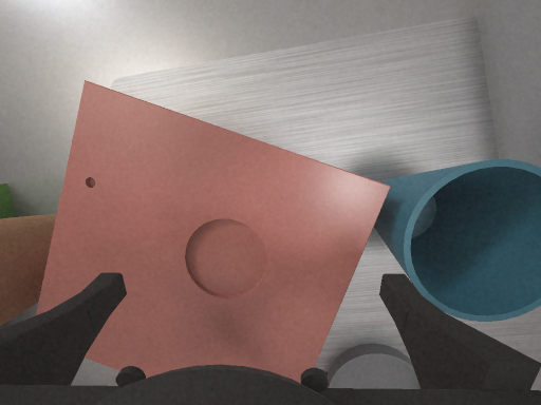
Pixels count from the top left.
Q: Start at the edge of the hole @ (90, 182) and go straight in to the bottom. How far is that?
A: 0.3 centimeters
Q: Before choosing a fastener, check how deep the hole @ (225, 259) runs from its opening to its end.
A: 0.3 centimeters
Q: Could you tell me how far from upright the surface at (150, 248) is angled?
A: 90 deg
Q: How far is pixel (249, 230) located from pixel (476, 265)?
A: 12.9 centimeters
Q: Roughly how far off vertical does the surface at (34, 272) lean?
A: 4 deg
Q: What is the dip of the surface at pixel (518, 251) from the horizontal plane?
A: 83 deg
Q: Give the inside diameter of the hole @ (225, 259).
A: 4.3 centimeters
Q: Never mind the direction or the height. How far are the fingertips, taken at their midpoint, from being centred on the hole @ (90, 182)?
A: 9.5 centimeters
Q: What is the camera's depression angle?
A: 81 deg
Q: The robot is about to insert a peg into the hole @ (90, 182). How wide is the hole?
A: 0.5 centimeters
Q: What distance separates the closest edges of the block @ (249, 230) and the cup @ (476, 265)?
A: 1.0 centimeters
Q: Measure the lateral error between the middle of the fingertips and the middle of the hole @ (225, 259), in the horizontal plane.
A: 1.7 centimeters
